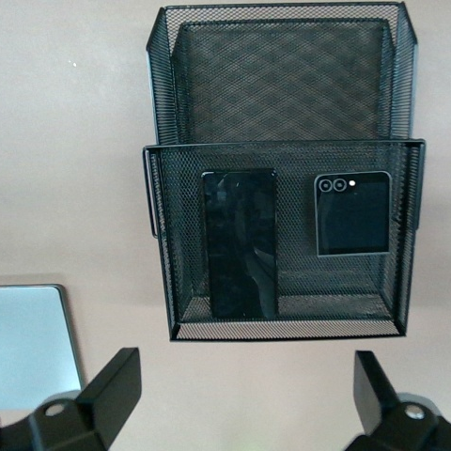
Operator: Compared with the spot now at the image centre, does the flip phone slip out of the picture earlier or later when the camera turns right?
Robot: later
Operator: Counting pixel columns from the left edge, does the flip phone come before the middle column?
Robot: no
